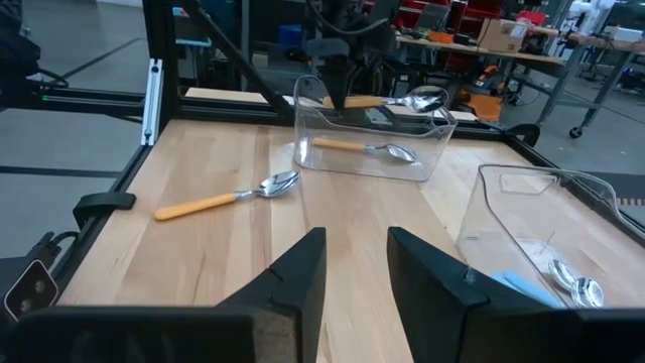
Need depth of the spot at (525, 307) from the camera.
approximately 57 millimeters
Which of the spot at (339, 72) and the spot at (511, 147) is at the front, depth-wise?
the spot at (339, 72)
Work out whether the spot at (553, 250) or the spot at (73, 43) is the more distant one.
the spot at (73, 43)
